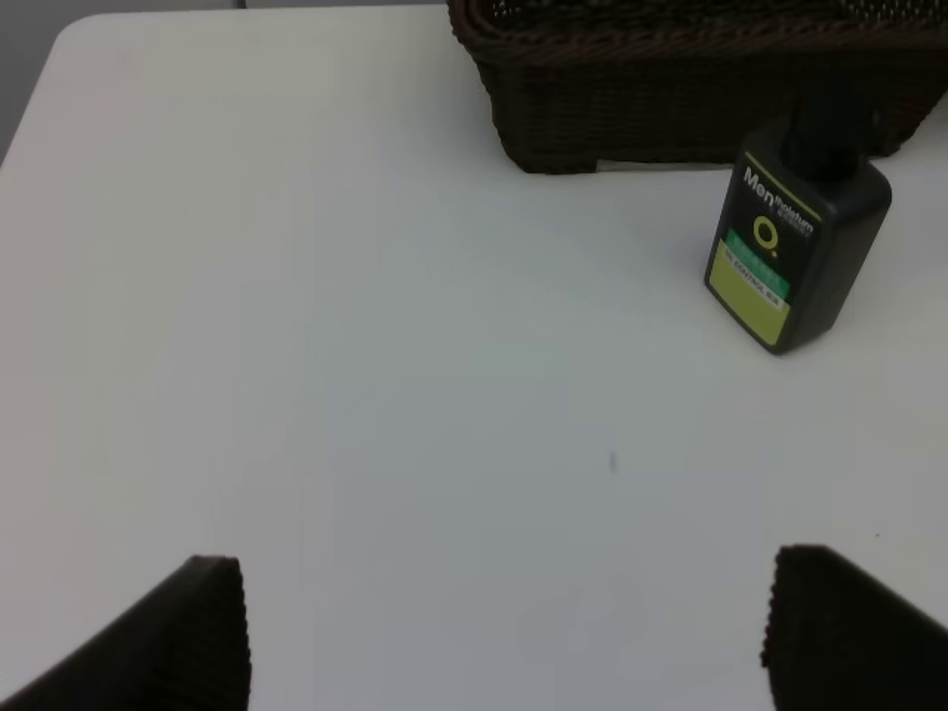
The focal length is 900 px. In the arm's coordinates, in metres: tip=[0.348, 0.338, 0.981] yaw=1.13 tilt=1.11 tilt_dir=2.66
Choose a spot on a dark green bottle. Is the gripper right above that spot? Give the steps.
Dark green bottle: pixel (793, 245)
Going straight down, the gripper lands: below the image
Offset right in the image ~ 0.140 m
Offset up in the image ~ 0.226 m
Image right, in the arm's axes = (cos(yaw), sin(yaw)) = (cos(1.13), sin(1.13)) = (0.427, 0.904)
Image up, in the arm's axes = (-sin(yaw), cos(yaw)) = (-0.904, 0.427)
Move = offset right * image right + offset up * image up = 0.140 * (0.427, 0.904) + 0.226 * (-0.904, 0.427) = (-0.145, 0.223) m
New position = tip + move = (0.348, 0.338) + (-0.145, 0.223) = (0.203, 0.561) m
Distance to move = sqrt((-0.145)**2 + 0.223**2) = 0.266 m
Lined up (within 0.02 m)? 0.266 >= 0.02, so no
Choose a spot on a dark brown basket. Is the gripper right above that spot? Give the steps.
Dark brown basket: pixel (639, 89)
Going straight down, the gripper lands: below the image
Offset right in the image ~ 0.091 m
Offset up in the image ~ 0.349 m
Image right, in the arm's axes = (cos(yaw), sin(yaw)) = (cos(1.13), sin(1.13)) = (0.427, 0.904)
Image up, in the arm's axes = (-sin(yaw), cos(yaw)) = (-0.904, 0.427)
Move = offset right * image right + offset up * image up = 0.091 * (0.427, 0.904) + 0.349 * (-0.904, 0.427) = (-0.277, 0.231) m
New position = tip + move = (0.348, 0.338) + (-0.277, 0.231) = (0.071, 0.569) m
Distance to move = sqrt((-0.277)**2 + 0.231**2) = 0.361 m
Lined up (within 0.02 m)? 0.361 >= 0.02, so no
